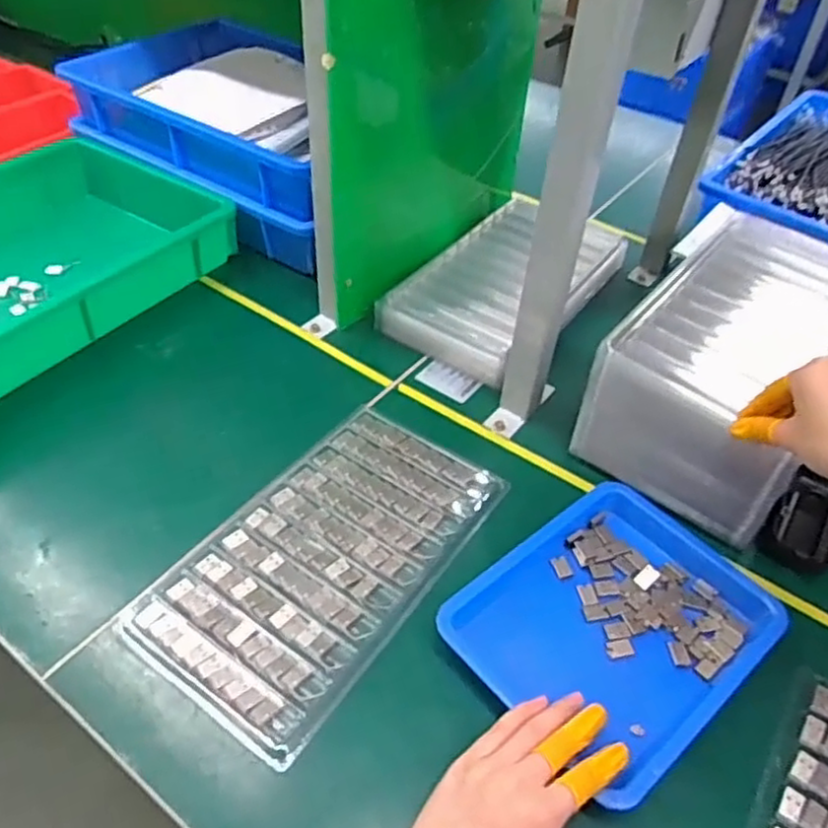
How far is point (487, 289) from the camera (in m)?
0.802
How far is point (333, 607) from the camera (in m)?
0.561
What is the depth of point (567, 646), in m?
0.508
